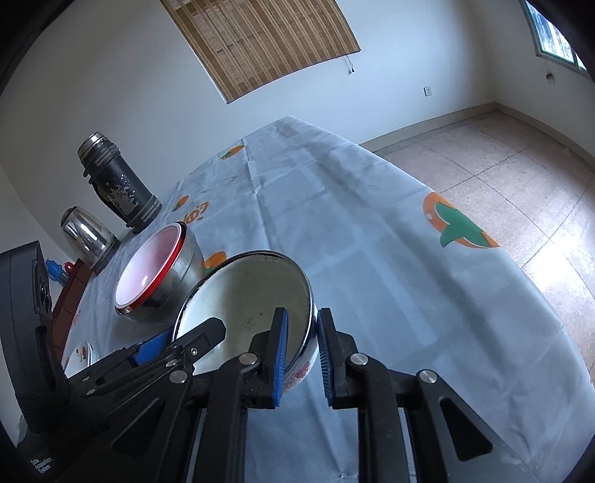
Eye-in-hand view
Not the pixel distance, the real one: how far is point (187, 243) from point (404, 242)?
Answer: 8 inches
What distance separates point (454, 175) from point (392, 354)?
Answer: 68 inches
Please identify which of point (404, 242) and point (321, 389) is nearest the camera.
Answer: Point (321, 389)
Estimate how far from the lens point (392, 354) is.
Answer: 5 inches
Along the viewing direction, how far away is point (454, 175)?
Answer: 51 inches
